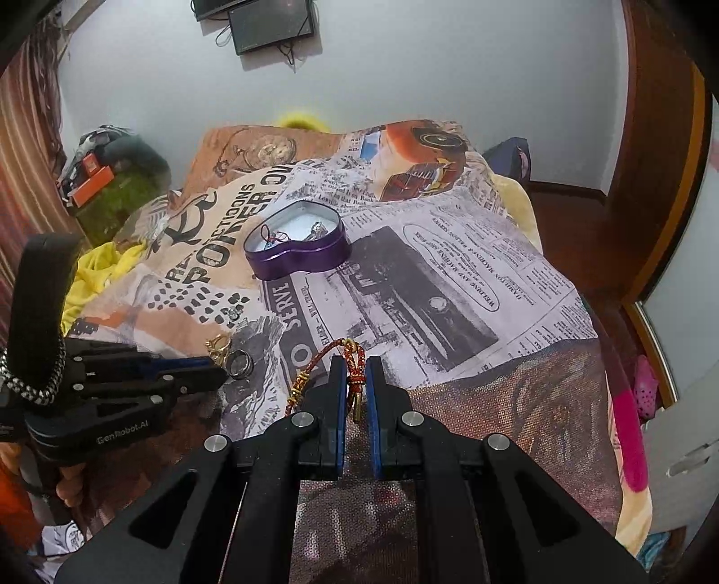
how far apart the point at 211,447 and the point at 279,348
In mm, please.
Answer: 132
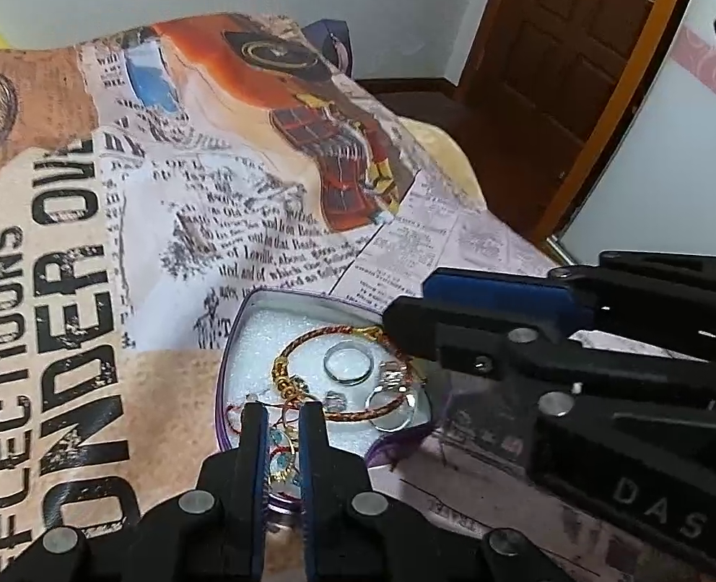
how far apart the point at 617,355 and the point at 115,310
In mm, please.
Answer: 203
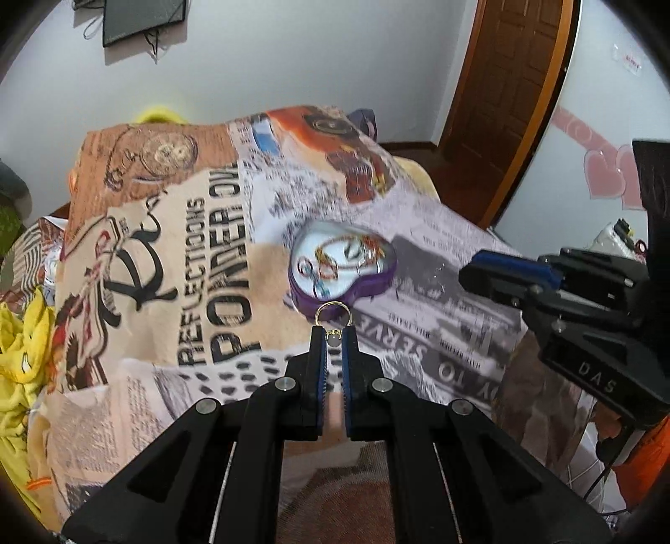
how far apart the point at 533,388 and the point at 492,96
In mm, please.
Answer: 1991
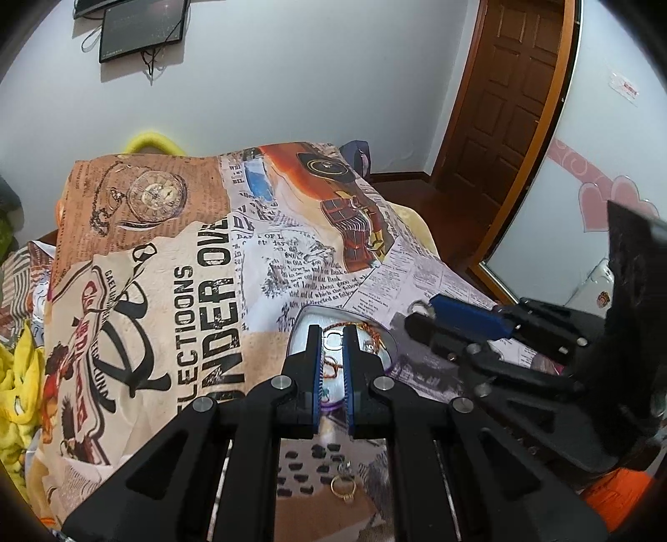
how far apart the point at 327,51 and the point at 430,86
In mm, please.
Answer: 900
